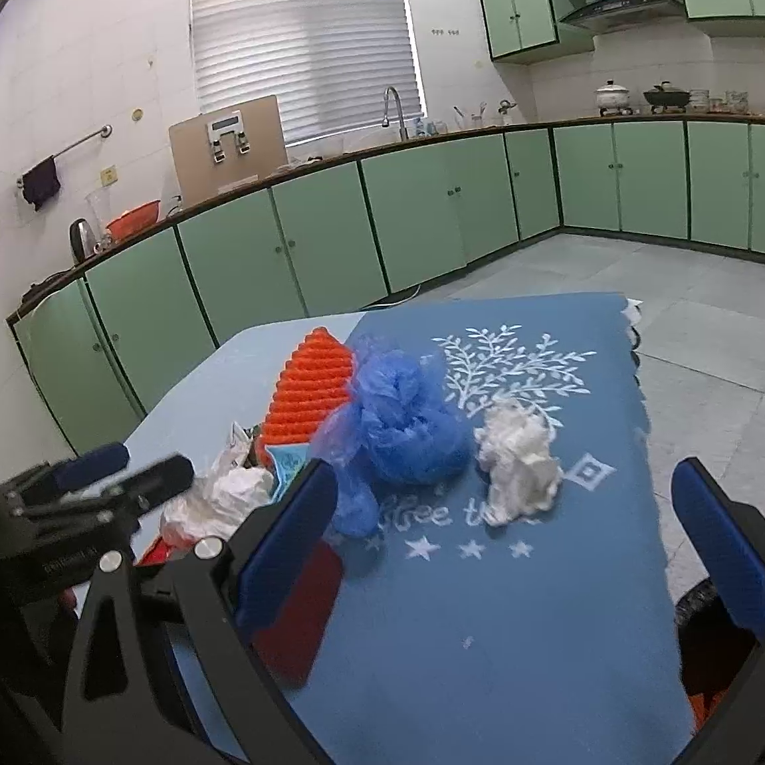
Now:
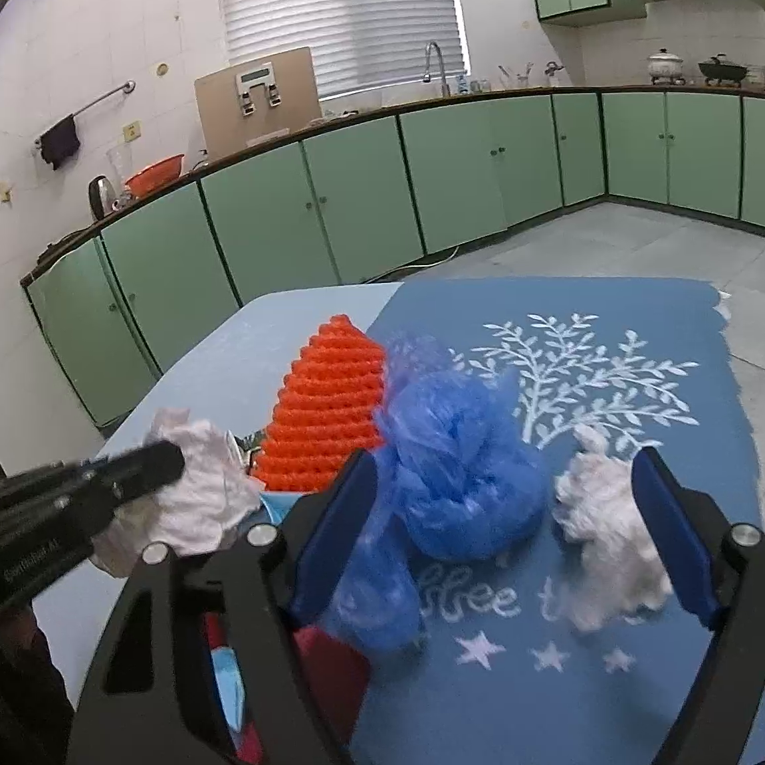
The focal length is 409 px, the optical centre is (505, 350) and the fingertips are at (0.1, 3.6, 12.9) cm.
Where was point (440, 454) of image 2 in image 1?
[388, 399]
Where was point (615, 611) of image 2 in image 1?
[517, 511]
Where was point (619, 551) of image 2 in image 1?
[510, 462]
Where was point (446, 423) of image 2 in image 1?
[391, 380]
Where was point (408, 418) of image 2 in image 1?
[368, 379]
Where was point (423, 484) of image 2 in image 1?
[377, 418]
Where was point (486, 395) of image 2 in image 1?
[419, 365]
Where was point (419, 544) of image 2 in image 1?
[376, 463]
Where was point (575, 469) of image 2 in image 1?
[485, 419]
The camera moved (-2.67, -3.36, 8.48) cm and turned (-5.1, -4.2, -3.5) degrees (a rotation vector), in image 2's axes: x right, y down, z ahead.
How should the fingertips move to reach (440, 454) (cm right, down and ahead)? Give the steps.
Match in image 1: (388, 399)
Lens distortion: small
Without the rotation = (388, 399) rotated by (5.1, 4.2, 3.5) degrees = (419, 356)
Shift in y = 356 − 454 = -98 px
Pixels from centre = 356 − 350 = 6 px
Depth = (focal length × move down − pixels from centre × move ahead) ÷ shift = (409 × (-3.36) − 6 × 8.48) ÷ (-98) = (-1374.24 − 50.88) ÷ (-98) = -1425.12 ÷ (-98) = 14.5 cm
Right of the camera = (x − centre x) × depth ÷ focal length = (440 − 505) × 14.5 ÷ 409 = -2.3 cm
Down from the camera = (y − centre y) × depth ÷ focal length = (454 − 350) × 14.5 ÷ 409 = 3.7 cm
Offset = (right, down, depth) − fingertips = (-2.3, 3.7, 14.5) − (0.1, 3.6, 12.9) = (-2.4, 0.1, 1.6) cm
Between the fingers? maybe
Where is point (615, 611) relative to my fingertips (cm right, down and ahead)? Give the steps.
Match in image 1: (517, 511)
Lens distortion: too large to triangulate
Depth by eye ≈ 13.5 cm
Right of the camera ≈ 4.4 cm
Down from the camera ≈ 10.4 cm
Offset = (right, down, depth) − fingertips = (4.4, 10.4, 13.5) − (0.1, 3.6, 12.9) = (4.3, 6.8, 0.6) cm
Between the fingers? no
